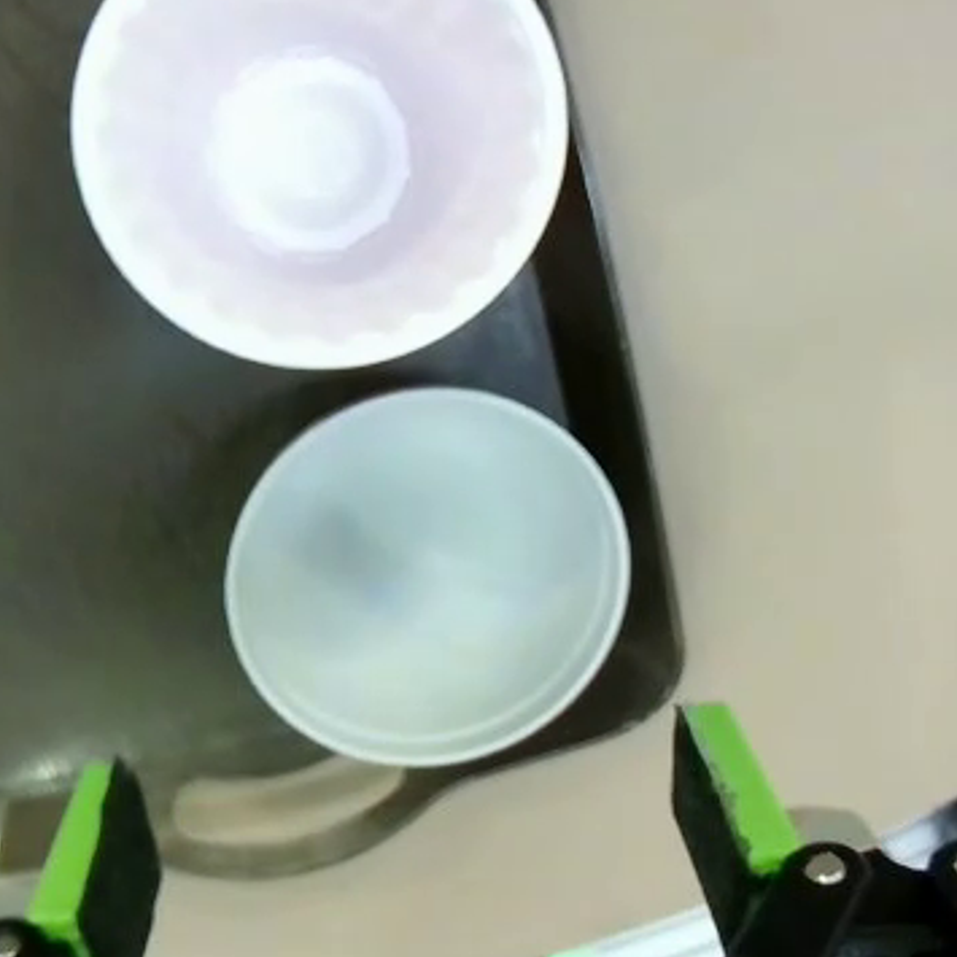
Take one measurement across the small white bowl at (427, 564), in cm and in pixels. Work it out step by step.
Physical size: about 12.8 cm
Opposite edges: (227, 576), (629, 576)
Size in pixels = 629 - 227 = 402 px
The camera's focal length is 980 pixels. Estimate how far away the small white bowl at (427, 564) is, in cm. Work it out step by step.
Depth = focal length * physical size / size in pixels = 980 * 12.8 / 402 = 31.2 cm
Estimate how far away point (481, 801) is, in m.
0.355
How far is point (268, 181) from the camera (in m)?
0.285
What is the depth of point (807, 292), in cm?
31.3
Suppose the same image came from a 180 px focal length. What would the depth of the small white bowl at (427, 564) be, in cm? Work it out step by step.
Depth = focal length * physical size / size in pixels = 180 * 12.8 / 402 = 5.7 cm
